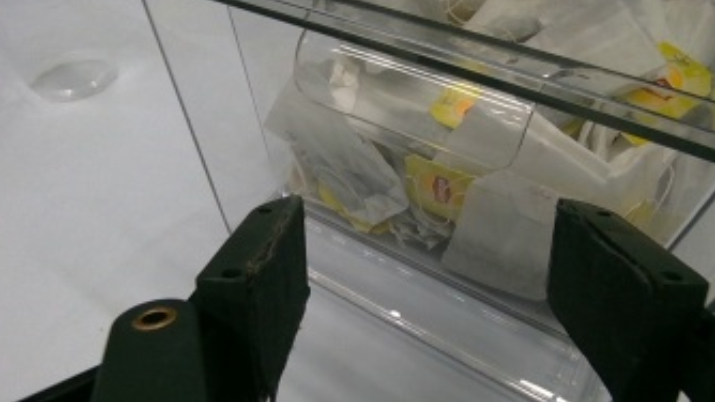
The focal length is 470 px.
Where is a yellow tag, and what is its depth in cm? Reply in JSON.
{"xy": [437, 184], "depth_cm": 14.6}
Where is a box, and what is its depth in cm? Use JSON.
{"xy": [707, 150], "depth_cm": 7.3}
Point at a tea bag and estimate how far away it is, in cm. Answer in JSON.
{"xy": [497, 253], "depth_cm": 15.7}
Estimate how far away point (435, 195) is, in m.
0.15
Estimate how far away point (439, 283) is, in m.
0.19
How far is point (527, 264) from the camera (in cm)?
15.3
